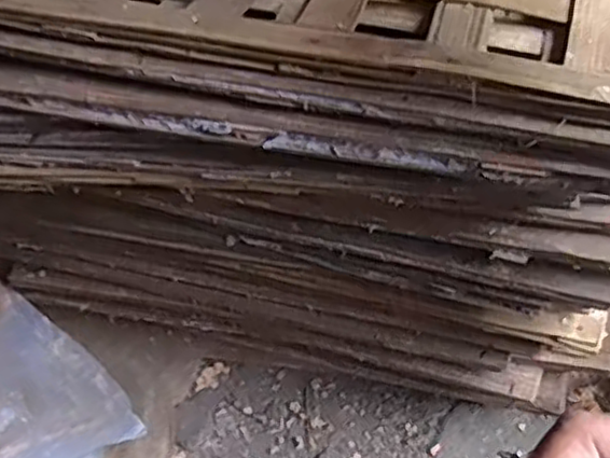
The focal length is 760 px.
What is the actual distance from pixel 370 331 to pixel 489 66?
11.10 inches

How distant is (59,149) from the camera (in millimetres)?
515

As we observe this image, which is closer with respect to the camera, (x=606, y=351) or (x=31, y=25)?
(x=31, y=25)

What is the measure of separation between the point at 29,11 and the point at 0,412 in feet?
1.224

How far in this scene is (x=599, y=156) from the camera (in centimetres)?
38.6

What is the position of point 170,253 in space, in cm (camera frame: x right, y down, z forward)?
(-10.8, 2.2, 64.8)

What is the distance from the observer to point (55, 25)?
0.455 meters

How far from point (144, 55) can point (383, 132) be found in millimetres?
142

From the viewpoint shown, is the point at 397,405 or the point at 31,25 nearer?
the point at 31,25

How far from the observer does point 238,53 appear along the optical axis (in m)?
0.429

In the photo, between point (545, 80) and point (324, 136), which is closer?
point (545, 80)

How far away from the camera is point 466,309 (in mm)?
540

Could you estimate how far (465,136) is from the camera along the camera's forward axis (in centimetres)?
40.6

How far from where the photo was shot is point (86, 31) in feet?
1.480

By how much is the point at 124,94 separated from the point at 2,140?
0.107 m

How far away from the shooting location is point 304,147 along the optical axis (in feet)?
1.439

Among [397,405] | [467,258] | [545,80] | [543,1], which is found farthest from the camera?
[397,405]

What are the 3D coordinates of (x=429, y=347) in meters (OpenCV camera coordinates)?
(0.101, 0.096, 0.597)

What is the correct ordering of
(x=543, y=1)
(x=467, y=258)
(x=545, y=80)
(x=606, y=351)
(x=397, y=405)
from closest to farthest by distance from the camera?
(x=545, y=80), (x=543, y=1), (x=467, y=258), (x=606, y=351), (x=397, y=405)

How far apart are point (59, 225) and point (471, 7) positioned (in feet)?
1.309

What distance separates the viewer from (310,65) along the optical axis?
1.368ft

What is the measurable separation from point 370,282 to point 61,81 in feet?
0.813

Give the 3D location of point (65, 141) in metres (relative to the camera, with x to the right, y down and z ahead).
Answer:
(-0.149, -0.054, 0.509)
